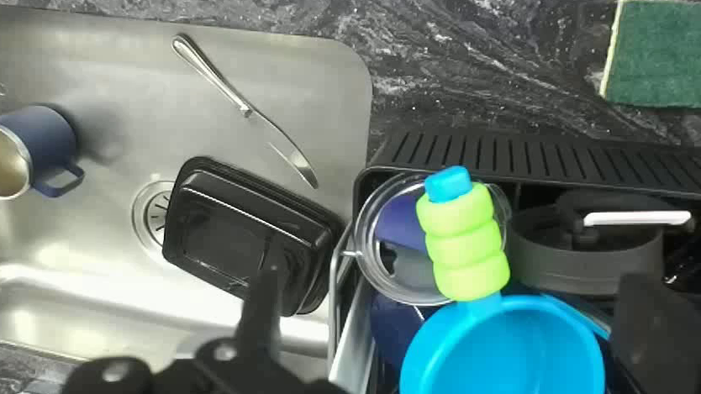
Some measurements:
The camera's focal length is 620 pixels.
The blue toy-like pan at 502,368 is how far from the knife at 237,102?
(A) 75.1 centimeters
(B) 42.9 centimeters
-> (B) 42.9 centimeters
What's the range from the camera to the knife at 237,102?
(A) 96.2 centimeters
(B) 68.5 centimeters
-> (B) 68.5 centimeters
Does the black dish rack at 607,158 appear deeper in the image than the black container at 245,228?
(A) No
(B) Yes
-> (A) No
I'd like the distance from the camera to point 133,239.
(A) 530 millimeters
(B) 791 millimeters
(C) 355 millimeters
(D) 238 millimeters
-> (B) 791 millimeters
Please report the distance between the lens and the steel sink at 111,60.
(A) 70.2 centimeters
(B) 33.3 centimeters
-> (A) 70.2 centimeters
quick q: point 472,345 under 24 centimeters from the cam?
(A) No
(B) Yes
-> (A) No
